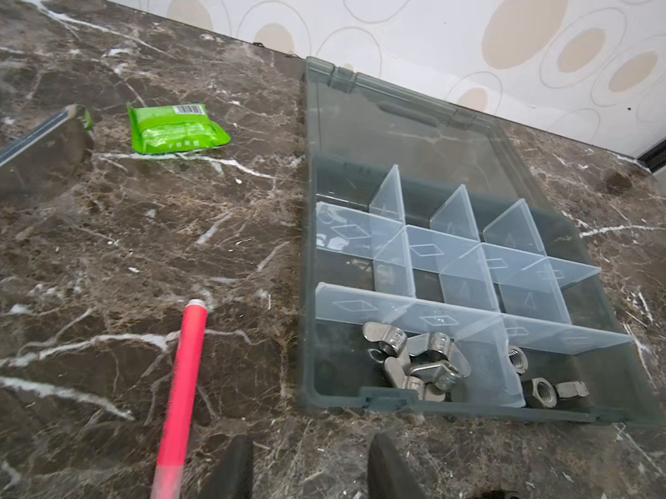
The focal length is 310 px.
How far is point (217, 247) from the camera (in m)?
0.262
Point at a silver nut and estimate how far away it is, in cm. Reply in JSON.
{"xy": [540, 394], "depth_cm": 28.1}
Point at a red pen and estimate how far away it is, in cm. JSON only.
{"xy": [175, 431], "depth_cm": 18.7}
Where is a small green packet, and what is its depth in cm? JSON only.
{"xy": [179, 128], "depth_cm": 28.1}
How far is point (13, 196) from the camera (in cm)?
23.3
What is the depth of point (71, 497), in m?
0.171
